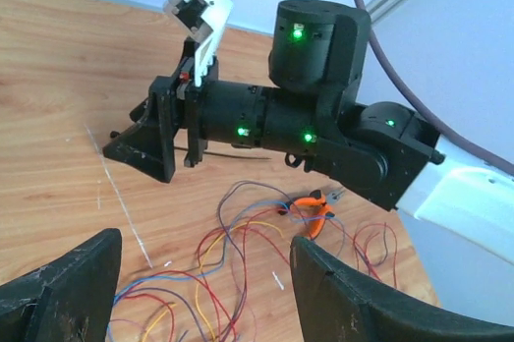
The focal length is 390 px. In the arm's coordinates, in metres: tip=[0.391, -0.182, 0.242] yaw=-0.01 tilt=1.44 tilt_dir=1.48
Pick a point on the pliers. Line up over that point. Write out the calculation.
Pliers: at (318, 201)
Going straight down, the gripper lands at: (60, 333)
Gap right in the picture ≈ 0.320 m
Gap up in the picture ≈ 0.223 m
Picture right, in the arm's axes = (cos(yaw), sin(yaw)) = (cos(-0.01), sin(-0.01)) = (1.000, -0.010)
Picture up, in the arm's axes = (-sin(yaw), cos(yaw)) = (0.010, 1.000)
Move = gap right × picture right + gap up × picture up = 0.320 × (1.000, -0.010) + 0.223 × (0.010, 1.000) = (0.322, 0.220) m
Goal = tip + move = (0.391, -0.182) + (0.322, 0.220) = (0.713, 0.038) m
Length of the move = √(0.322² + 0.220²) = 0.390 m
Already lined up (within 0.02 m)? 0.390 ≥ 0.02, so no
